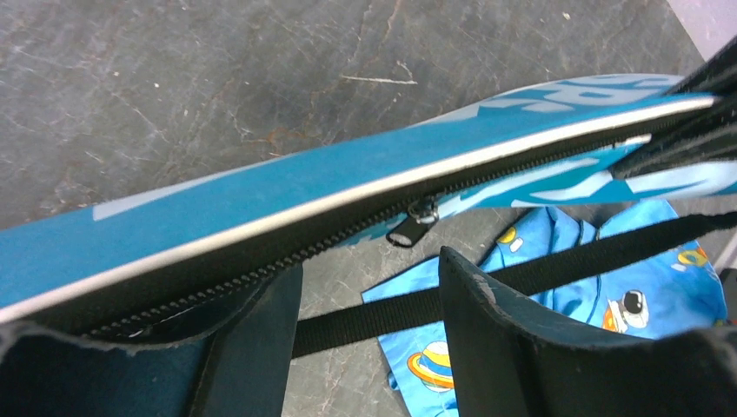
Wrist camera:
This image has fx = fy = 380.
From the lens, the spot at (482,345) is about 0.09 metres away.
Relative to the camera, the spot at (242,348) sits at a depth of 0.08 metres.
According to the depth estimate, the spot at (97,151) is 0.26 metres from the camera.
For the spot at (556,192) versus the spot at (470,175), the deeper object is the spot at (556,192).
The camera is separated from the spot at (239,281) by 0.10 metres.
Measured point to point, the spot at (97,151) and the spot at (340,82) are 0.18 metres apart.
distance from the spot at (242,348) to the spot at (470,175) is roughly 0.07 metres
